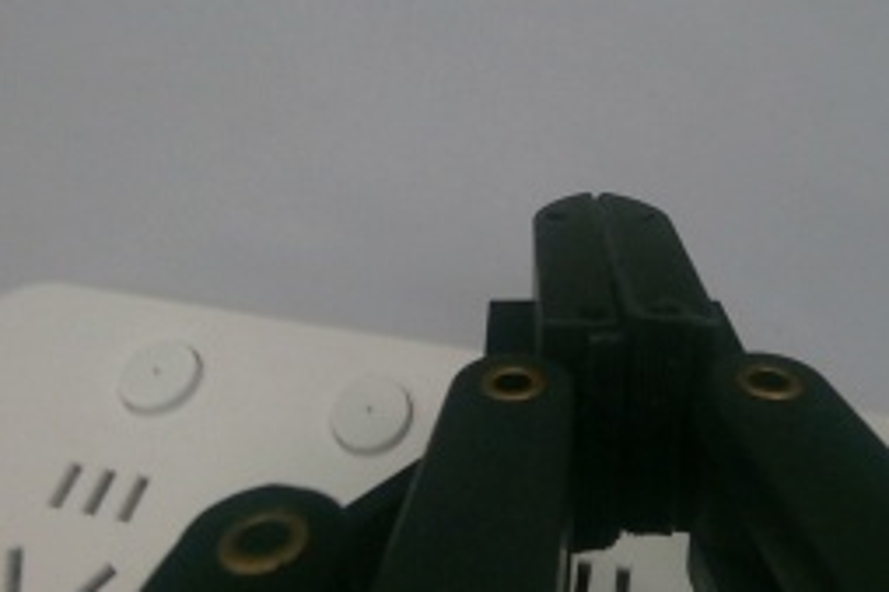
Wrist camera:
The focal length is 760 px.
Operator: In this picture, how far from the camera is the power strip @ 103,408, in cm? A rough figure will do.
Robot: Estimated at 14cm.
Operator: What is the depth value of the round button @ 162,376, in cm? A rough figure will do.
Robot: The round button @ 162,376 sits about 14cm away.
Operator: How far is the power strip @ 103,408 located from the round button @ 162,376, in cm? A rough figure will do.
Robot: Around 1cm, point to point.
